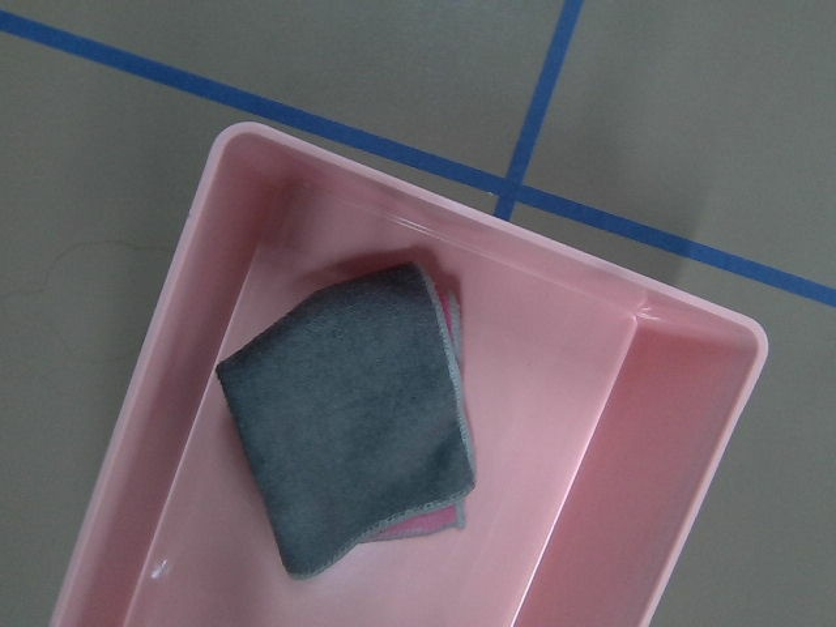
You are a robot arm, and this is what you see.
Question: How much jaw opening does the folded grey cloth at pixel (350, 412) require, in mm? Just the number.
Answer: 119

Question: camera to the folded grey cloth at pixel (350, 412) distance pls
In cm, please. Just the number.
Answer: 33.0

